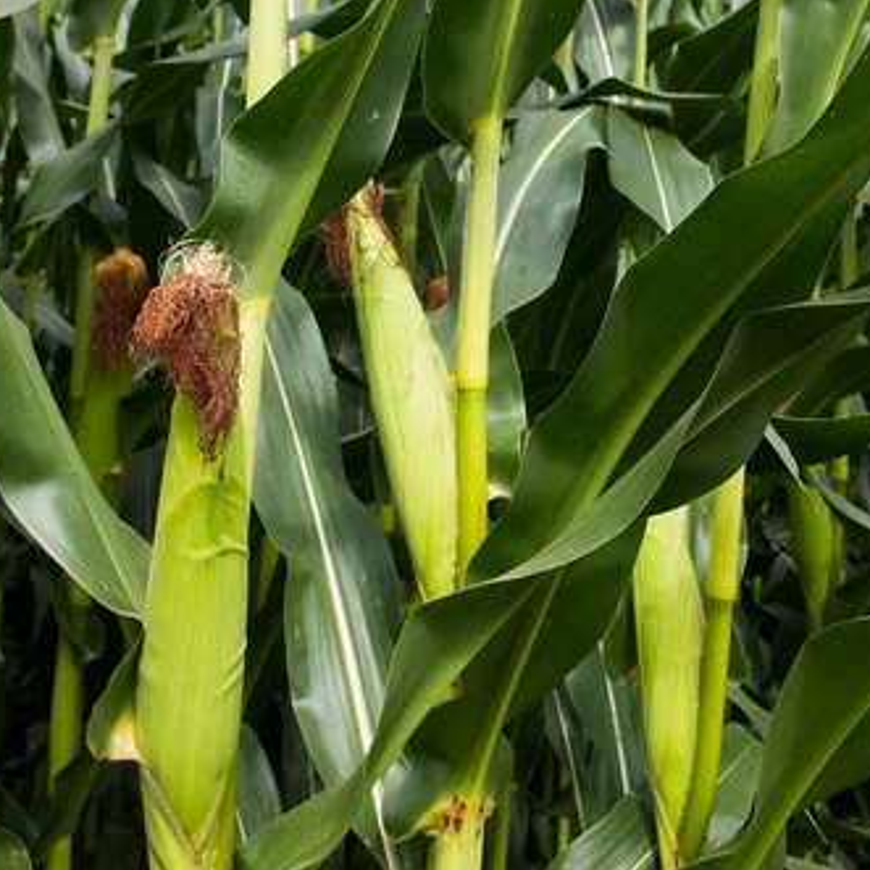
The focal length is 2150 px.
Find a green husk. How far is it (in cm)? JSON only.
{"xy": [408, 400], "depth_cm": 104.1}
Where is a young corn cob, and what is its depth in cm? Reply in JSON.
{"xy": [195, 616], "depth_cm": 94.6}
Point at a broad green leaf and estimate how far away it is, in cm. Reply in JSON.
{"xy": [324, 566], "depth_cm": 110.6}
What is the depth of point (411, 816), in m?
1.04
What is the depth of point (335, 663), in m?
1.09
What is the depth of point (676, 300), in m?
0.97
